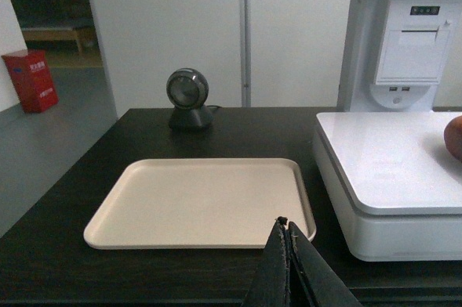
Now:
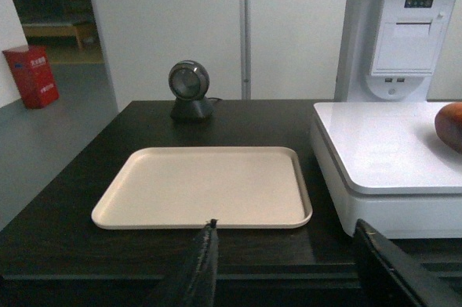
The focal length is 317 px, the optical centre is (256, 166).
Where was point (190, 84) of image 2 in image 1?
[189, 93]
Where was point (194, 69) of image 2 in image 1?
[193, 77]
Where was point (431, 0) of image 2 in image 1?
[437, 7]
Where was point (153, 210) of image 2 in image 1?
[148, 227]
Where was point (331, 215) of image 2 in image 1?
[336, 234]
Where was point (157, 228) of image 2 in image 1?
[152, 248]
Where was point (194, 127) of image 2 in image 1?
[192, 136]
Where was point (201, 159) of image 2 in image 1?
[199, 171]
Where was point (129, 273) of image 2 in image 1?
[122, 299]
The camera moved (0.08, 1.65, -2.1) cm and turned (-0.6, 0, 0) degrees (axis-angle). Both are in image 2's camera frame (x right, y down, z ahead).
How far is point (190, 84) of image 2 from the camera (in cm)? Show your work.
Match in image 1: (189, 93)
Lens distortion: small
Corrected for the turn = (189, 93) rotated by (0.6, 0, 0) degrees = (189, 89)
Shift in y = 89 - 84 = 5 px, too small to triangulate
Estimated depth: about 71.2 cm
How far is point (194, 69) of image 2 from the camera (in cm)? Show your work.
Match in image 1: (193, 77)
Lens distortion: small
Corrected for the turn = (193, 77) rotated by (0.6, 0, 0) degrees = (193, 73)
Shift in y = 73 - 69 = 4 px, too small to triangulate
Estimated depth: about 69.6 cm
